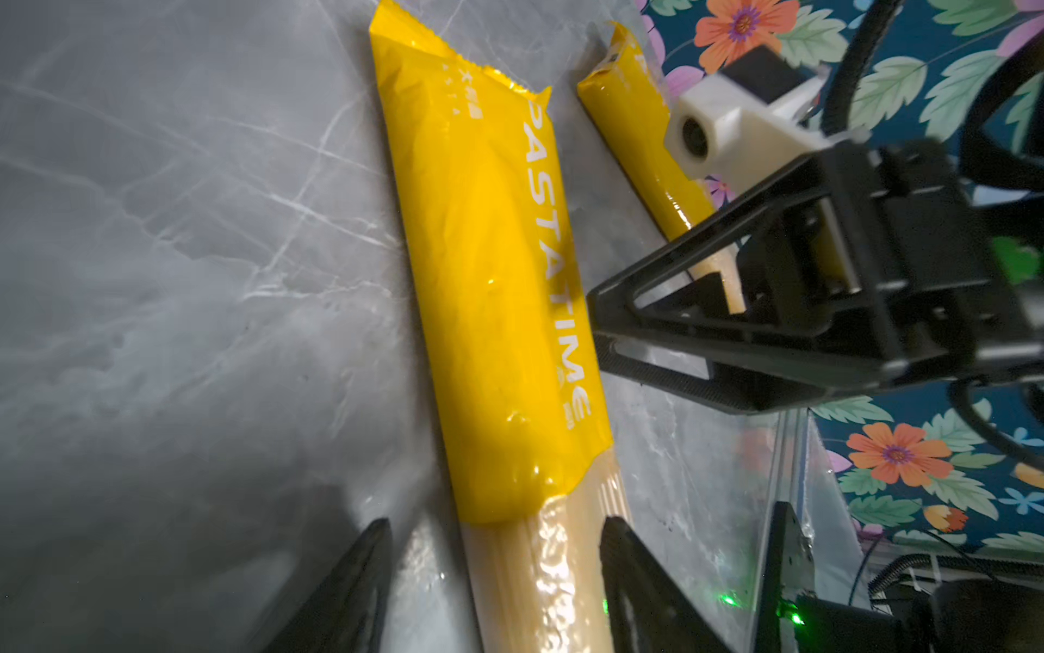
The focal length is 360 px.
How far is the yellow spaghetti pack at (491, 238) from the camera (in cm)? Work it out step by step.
Physical size ≈ 15.3 cm
Opposite edges: (457, 54), (541, 506)
Size in the image = √((541 - 457)² + (506 - 54)²) = 460 px
Depth = focal length · physical size / size in the image = 360 · 15.3 / 460 = 12.0 cm
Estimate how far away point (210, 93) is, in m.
0.101
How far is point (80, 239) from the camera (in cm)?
7.9
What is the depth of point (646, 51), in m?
0.354
